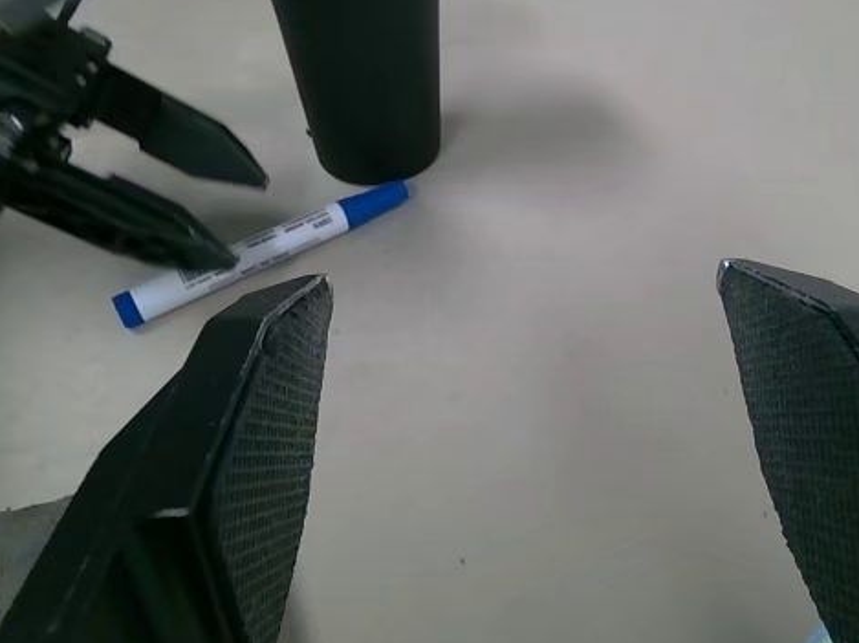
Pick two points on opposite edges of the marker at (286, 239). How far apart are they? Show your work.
Real span ≈ 12.5 cm
Opposite edges: (119, 314), (407, 185)
Apparent span = √((407 − 119)² + (314 − 185)²) = 316 px
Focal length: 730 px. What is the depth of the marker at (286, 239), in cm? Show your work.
Distance = focal length × real span ÷ apparent span = 730 × 12.5 ÷ 316 = 28.9 cm
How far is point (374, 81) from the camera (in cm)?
29.5
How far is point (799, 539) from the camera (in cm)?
8.0
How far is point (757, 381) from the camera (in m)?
0.09
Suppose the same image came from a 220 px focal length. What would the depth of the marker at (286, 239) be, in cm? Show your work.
Distance = focal length × real span ÷ apparent span = 220 × 12.5 ÷ 316 = 8.7 cm
